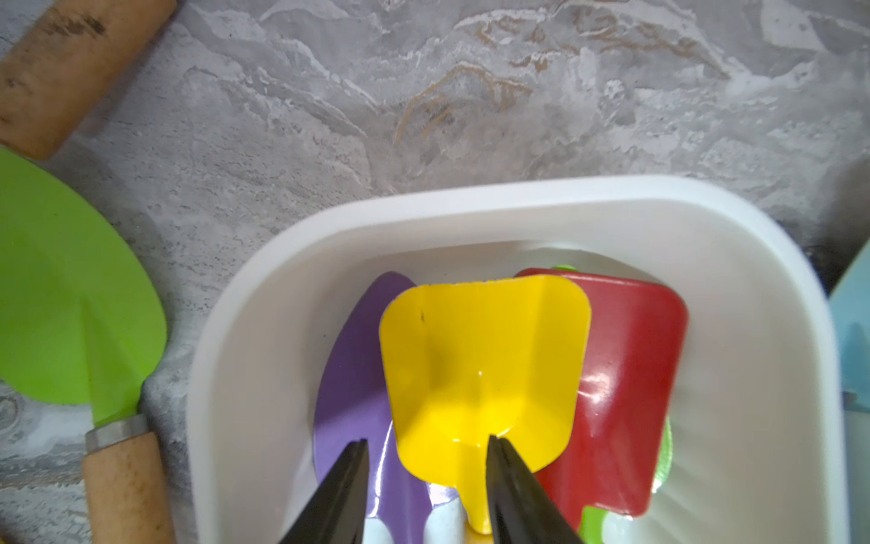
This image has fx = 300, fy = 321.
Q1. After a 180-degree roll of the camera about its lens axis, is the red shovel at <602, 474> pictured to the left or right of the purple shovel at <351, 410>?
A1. Left

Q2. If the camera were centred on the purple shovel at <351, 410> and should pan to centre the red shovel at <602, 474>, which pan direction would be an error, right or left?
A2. Left

